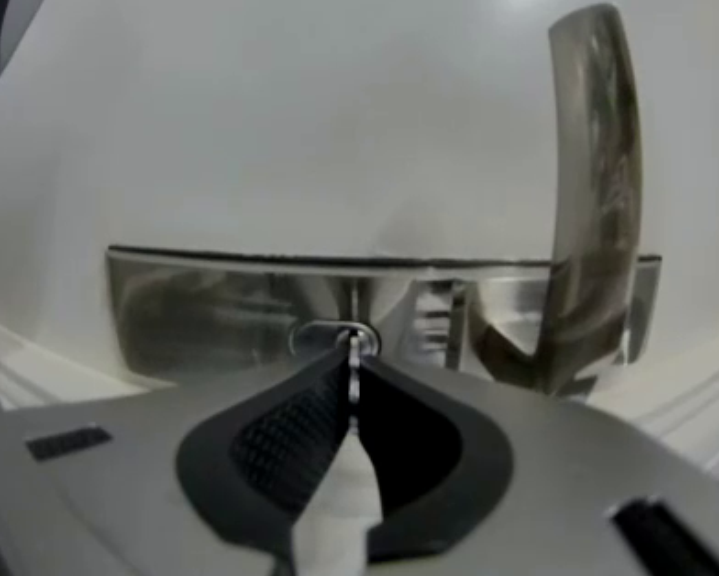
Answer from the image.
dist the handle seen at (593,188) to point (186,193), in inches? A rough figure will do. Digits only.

6

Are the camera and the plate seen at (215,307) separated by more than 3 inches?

Yes.

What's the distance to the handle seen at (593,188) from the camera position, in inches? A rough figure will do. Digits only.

2

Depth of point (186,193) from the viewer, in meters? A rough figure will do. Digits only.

0.12

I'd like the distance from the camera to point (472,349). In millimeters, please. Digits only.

139

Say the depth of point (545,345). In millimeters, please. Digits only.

99

